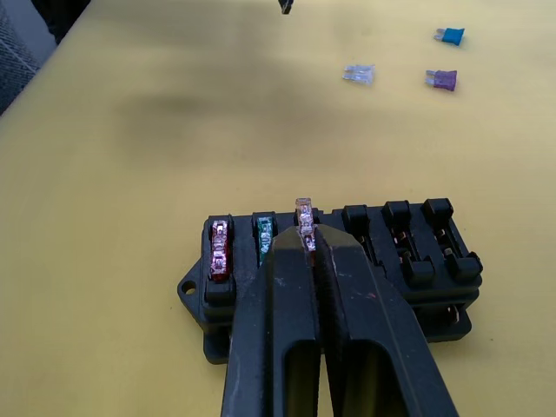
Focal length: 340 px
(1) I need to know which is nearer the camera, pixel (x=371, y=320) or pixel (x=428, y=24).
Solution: pixel (x=371, y=320)
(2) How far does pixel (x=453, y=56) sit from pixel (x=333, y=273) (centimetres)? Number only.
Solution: 26
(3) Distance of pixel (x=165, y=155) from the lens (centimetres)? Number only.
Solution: 18
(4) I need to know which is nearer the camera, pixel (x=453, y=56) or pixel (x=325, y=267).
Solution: pixel (x=325, y=267)
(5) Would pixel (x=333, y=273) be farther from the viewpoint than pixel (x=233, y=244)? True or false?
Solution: false
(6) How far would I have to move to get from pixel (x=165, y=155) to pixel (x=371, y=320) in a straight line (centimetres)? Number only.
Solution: 14
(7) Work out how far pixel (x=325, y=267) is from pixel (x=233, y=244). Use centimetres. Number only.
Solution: 5
